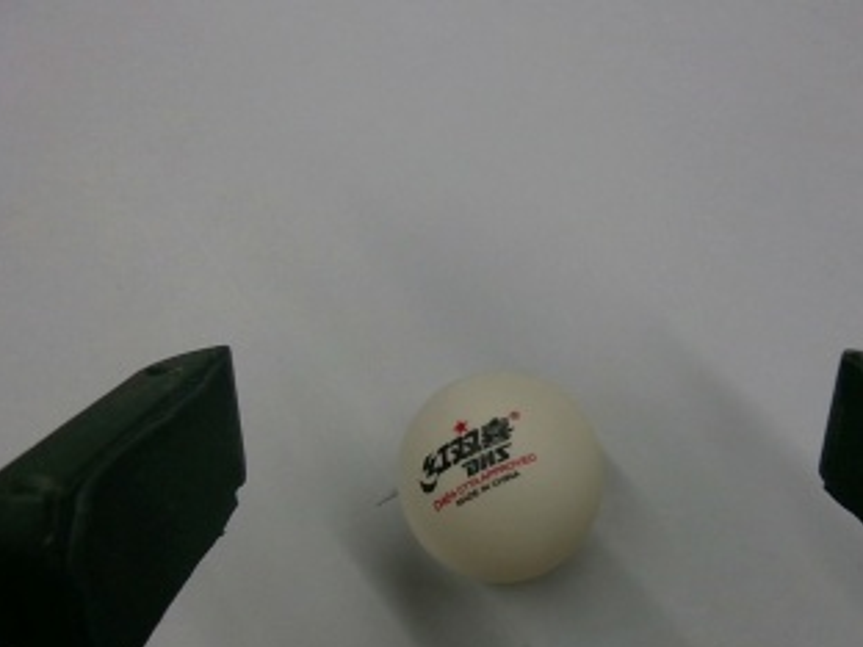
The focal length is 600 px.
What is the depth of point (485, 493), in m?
0.097
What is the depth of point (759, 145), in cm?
19.6
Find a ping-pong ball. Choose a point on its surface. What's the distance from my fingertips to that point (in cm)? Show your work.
Where the fingertips would meet: at (527, 377), depth ≈ 11.2 cm
Ping-pong ball: at (499, 454), depth ≈ 9.8 cm
Ahead = object depth − fingertip depth = 9.8 − 11.2 = -1.4 cm
Right of the fingertips ≈ -0.6 cm
Down from the fingertips ≈ 1.2 cm
Total distance = √(ahead² + right² + down²) = √((-1.4)² + (-0.6)² + 1.2²) = 1.9 cm
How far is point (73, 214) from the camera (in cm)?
16.2
